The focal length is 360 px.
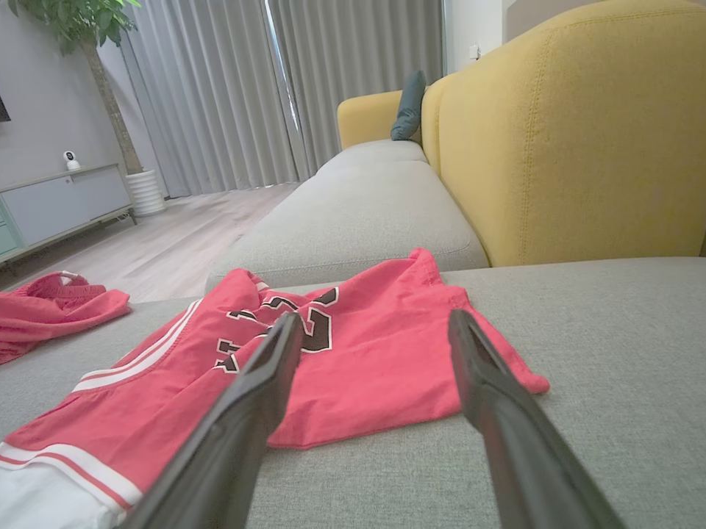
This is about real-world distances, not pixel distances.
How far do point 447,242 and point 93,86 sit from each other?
3791 mm

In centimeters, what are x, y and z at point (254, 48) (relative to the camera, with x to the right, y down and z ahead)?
(-91.3, -199.8, 353.5)

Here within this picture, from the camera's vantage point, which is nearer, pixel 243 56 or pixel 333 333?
pixel 333 333

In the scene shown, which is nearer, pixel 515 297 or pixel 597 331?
pixel 597 331

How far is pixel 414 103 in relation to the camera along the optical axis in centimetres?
230.1

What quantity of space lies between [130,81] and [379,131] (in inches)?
104.57

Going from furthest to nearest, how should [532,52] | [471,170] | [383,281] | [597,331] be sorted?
[471,170], [532,52], [383,281], [597,331]

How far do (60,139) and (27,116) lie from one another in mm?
274

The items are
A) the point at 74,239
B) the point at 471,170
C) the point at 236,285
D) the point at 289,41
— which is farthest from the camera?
the point at 289,41

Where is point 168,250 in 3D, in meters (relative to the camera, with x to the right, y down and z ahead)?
(-1.095, -0.077, 2.205)

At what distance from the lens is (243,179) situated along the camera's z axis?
400.5cm

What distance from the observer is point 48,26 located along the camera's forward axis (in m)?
2.827

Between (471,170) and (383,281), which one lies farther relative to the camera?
(471,170)

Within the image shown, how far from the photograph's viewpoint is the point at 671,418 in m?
0.204

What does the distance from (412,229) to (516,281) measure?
323 mm

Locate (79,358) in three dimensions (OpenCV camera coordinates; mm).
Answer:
(-296, 102, 392)

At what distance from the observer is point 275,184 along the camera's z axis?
13.050ft

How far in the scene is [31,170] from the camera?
2.619 meters

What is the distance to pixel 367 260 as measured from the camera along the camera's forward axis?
65.9 centimetres

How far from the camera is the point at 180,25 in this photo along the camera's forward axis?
350.8 cm

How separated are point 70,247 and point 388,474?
321.2cm

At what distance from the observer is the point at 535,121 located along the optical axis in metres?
0.507

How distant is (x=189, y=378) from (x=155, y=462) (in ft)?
0.279
